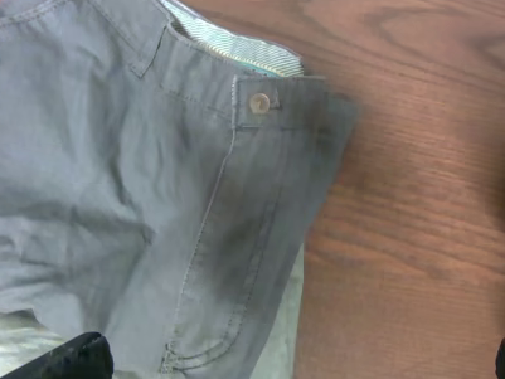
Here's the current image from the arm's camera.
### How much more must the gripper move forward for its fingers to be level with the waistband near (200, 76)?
22.2 cm

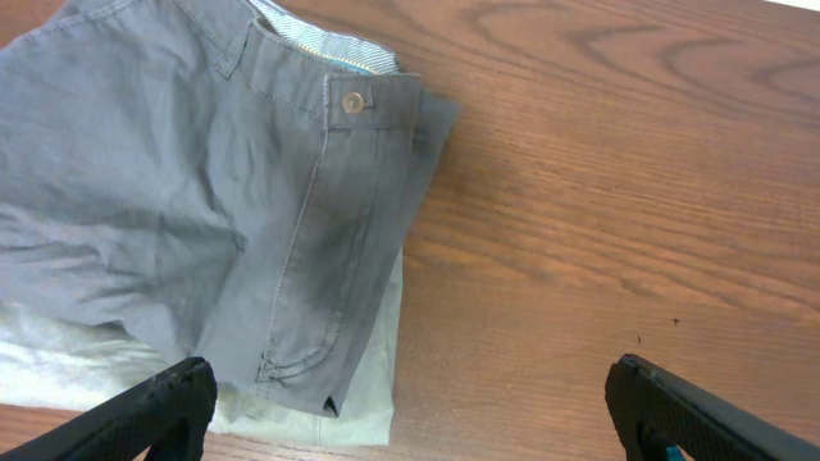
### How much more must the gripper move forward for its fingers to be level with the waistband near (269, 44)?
21.7 cm

